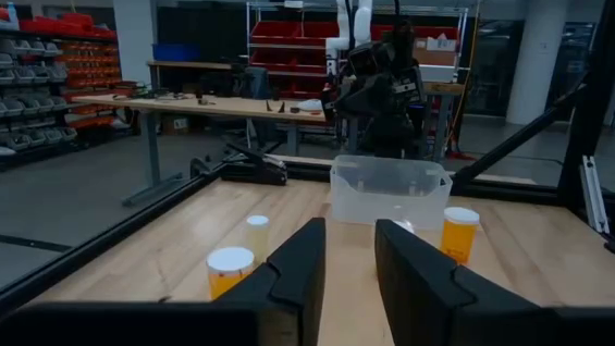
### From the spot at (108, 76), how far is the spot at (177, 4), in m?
1.231

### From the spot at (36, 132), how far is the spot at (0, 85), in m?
0.498

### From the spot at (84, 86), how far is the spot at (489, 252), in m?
4.755

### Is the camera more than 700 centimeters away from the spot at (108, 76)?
no

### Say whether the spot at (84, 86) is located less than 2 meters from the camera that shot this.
no

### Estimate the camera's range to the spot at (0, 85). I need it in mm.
3497

